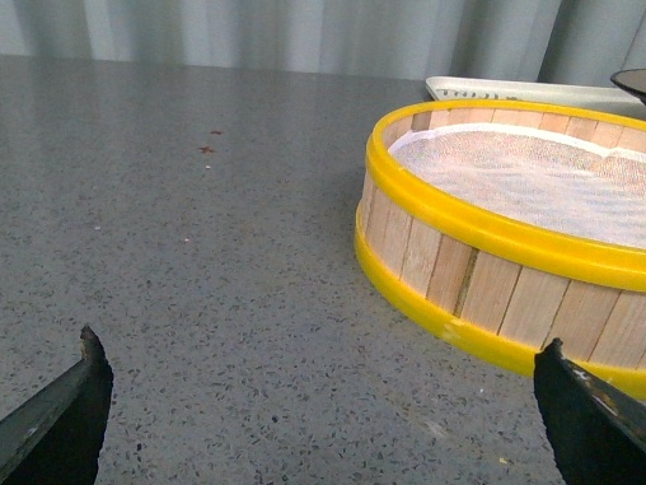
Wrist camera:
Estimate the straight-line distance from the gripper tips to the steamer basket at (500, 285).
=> 138 mm
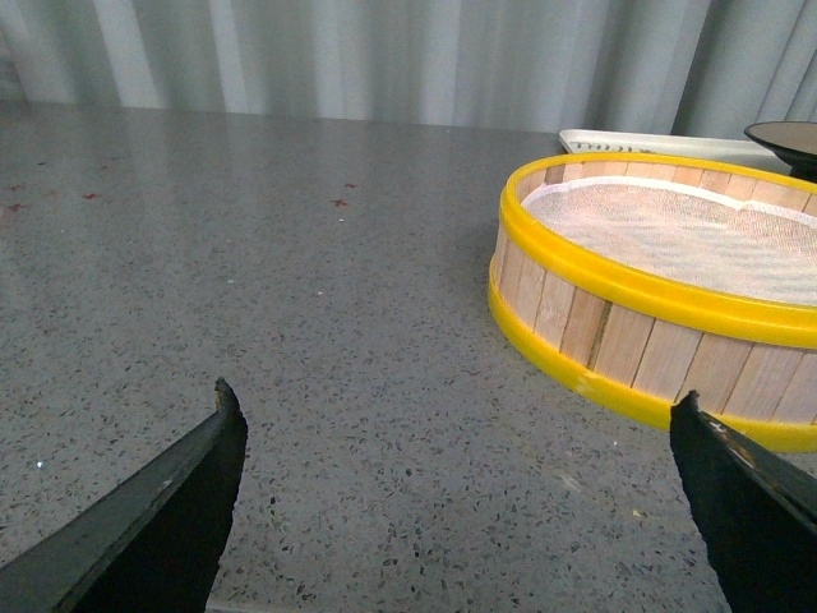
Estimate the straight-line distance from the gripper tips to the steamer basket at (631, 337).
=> 138 mm
